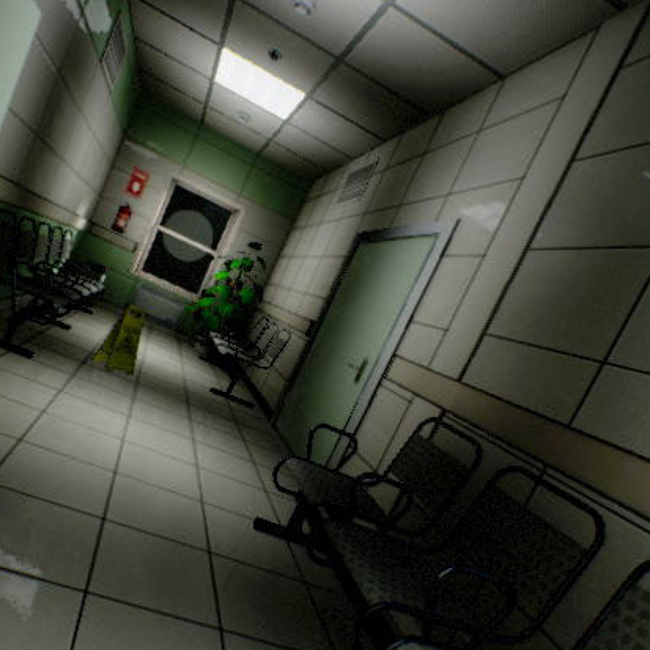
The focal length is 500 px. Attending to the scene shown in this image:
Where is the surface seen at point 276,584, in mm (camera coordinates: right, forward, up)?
(-227, 2184, -1182)

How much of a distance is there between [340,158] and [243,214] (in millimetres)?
2145

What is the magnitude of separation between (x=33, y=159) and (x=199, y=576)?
12.3ft

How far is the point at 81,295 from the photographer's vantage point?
482 centimetres

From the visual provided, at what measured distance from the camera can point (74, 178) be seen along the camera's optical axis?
5681mm

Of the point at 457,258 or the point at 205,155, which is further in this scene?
the point at 205,155

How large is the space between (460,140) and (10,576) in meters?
4.07

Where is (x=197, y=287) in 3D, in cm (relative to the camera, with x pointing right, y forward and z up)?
(-221, 844, 62)

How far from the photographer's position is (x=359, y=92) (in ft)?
16.4

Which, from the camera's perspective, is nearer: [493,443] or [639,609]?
[639,609]

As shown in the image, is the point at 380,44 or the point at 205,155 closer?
the point at 380,44

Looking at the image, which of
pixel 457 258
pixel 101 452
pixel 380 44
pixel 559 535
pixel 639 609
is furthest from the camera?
pixel 380 44

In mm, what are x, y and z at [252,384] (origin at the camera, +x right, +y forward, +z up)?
(-1002, 6645, -820)

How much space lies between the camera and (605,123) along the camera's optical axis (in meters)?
2.80

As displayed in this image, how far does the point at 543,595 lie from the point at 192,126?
26.2 feet

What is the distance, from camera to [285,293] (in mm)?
7176

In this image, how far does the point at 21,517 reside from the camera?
174 cm

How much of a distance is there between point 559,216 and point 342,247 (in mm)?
3133

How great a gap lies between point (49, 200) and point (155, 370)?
1999mm

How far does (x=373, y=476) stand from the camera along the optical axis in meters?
2.09

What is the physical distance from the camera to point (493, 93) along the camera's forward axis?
4.06 m

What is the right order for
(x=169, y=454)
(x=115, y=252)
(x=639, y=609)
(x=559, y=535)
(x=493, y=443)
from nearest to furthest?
(x=639, y=609) < (x=559, y=535) < (x=493, y=443) < (x=169, y=454) < (x=115, y=252)

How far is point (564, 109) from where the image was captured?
3.11m
